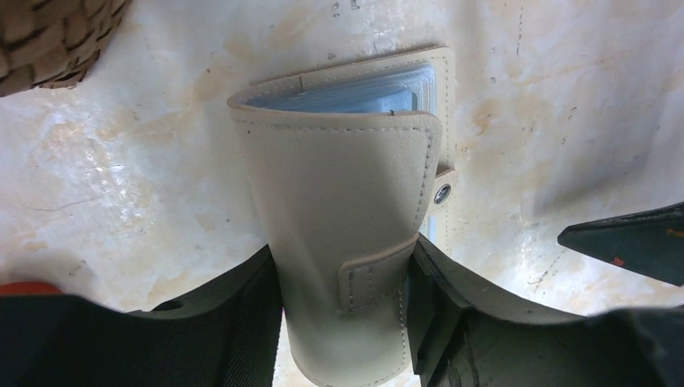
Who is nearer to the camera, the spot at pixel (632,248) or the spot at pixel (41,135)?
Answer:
Pretty sure it's the spot at pixel (41,135).
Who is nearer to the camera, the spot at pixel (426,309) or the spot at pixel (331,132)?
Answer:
Pretty sure it's the spot at pixel (331,132).
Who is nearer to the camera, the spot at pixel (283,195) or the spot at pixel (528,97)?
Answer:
Pretty sure it's the spot at pixel (283,195).
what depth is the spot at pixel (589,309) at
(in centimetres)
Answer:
Roughly 24.2 centimetres.
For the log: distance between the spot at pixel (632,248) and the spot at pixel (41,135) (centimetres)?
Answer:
It comes to 24.7 centimetres.
